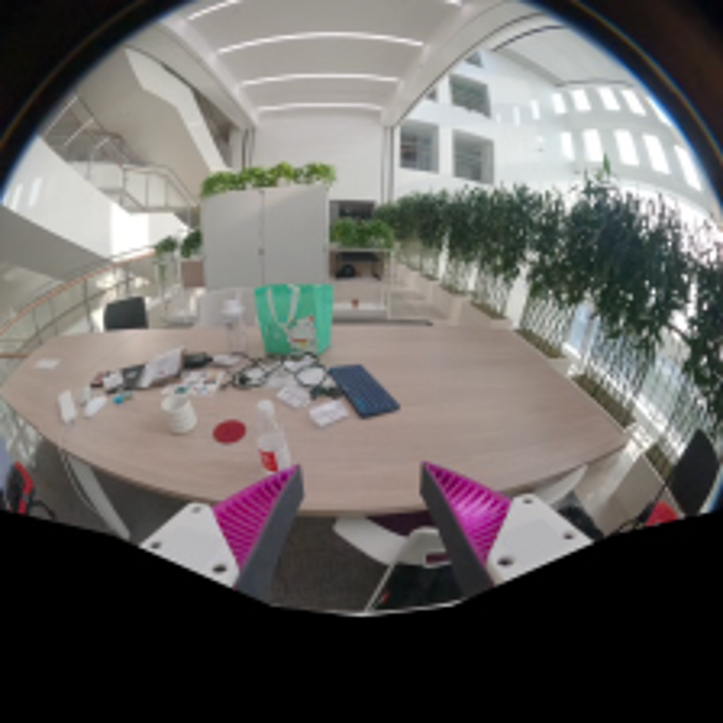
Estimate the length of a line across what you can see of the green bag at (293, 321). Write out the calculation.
Real span ~ 23.4 cm
Endpoints: (293, 285), (293, 350)
Apparent span = 350 - 285 = 65 px
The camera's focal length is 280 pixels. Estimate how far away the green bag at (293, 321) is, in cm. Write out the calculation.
Distance = focal length * real span / apparent span = 280 * 23.4 / 65 = 100.8 cm
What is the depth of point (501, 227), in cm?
246.3
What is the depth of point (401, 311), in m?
3.939
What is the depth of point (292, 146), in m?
5.418
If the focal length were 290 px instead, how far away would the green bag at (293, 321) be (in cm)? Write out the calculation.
Distance = focal length * real span / apparent span = 290 * 23.4 / 65 = 104.4 cm
